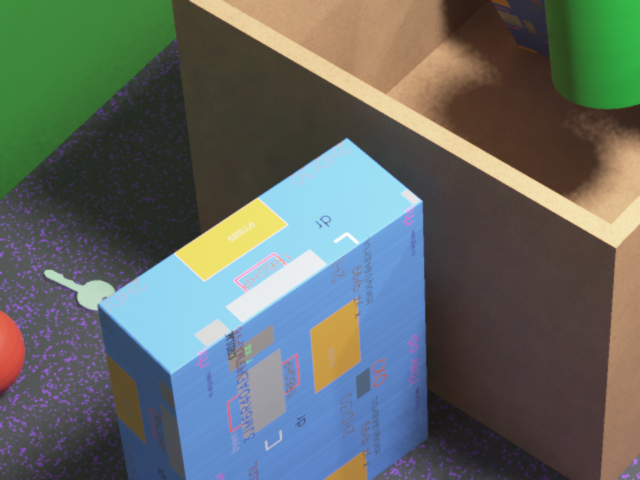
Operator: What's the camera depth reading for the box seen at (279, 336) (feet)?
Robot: 4.3 feet
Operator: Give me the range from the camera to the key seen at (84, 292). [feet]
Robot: 5.1 feet
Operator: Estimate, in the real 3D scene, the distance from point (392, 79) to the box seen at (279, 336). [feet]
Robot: 1.3 feet
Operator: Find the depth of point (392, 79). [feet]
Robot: 5.4 feet
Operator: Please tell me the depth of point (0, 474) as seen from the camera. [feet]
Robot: 4.8 feet
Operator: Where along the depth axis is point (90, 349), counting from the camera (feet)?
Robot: 5.0 feet
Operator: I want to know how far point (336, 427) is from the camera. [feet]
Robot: 4.6 feet
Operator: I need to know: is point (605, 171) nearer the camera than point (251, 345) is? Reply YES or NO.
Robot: NO
